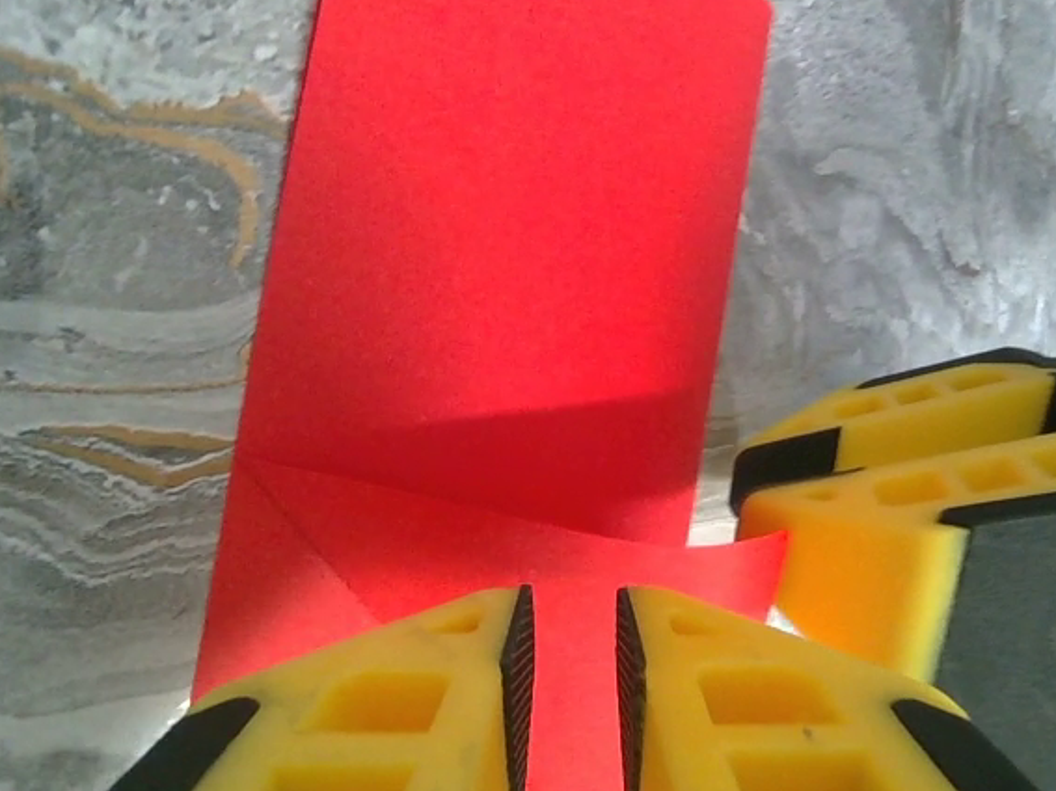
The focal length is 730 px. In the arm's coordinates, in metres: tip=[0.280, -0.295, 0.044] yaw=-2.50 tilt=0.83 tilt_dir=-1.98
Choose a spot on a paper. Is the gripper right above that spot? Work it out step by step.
Paper: pixel (518, 185)
Where the gripper would land: (440, 564)
Error right in the image ≈ 0.015 m
Error up in the image ≈ 0.060 m
Image right, in the arm's axes = (cos(yaw), sin(yaw)) = (cos(-2.50), sin(-2.50)) = (-0.801, -0.598)
Image up, in the arm's axes = (-sin(yaw), cos(yaw)) = (0.598, -0.801)
Move = error right × image right + error up × image up = 0.015 × (-0.801, -0.598) + 0.060 × (0.598, -0.801) = (0.024, -0.057) m
Goal = tip + move = (0.280, -0.295) + (0.024, -0.057) = (0.304, -0.352) m
Distance to move = √(0.024² + (-0.057)²) = 0.062 m
Lined up (within 0.02 m)? 0.062 ≥ 0.02, so no
